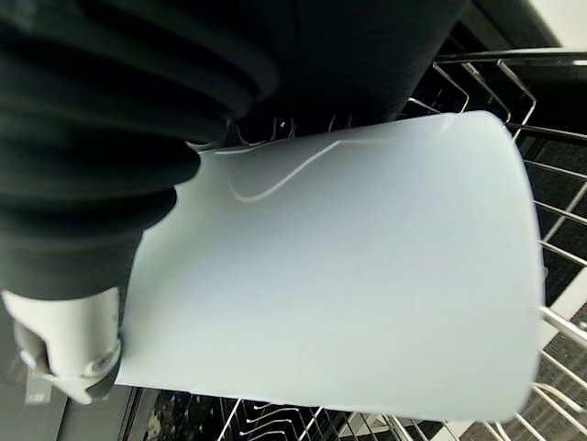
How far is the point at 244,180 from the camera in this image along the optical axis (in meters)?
0.088

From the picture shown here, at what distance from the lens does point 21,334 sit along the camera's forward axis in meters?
0.076

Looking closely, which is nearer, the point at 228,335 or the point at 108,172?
the point at 108,172

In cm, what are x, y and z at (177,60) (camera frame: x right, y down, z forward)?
(-1.7, -3.0, 5.0)

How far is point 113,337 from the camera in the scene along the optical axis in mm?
88

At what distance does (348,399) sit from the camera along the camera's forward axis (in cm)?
8.7

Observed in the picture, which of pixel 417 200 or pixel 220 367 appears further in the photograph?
pixel 220 367

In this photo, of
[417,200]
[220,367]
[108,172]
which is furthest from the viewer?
[220,367]

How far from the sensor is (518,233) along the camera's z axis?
0.065 metres

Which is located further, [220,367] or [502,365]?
[220,367]

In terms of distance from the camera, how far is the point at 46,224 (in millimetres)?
55

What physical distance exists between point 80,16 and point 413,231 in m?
0.074

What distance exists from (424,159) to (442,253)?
0.95 inches

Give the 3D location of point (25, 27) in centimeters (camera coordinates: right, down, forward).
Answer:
(-3.3, -2.7, 3.6)

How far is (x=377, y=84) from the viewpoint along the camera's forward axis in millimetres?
81

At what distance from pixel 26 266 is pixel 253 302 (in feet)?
0.174

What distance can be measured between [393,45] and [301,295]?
0.065m

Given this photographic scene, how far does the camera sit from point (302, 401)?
0.094 m

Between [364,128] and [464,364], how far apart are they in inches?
2.63

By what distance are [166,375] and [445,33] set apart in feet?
0.422

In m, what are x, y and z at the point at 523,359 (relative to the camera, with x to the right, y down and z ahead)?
(0.057, 0.029, 0.067)

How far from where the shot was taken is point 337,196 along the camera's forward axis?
7.9cm

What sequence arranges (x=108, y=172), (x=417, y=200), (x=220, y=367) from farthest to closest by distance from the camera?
(x=220, y=367), (x=417, y=200), (x=108, y=172)
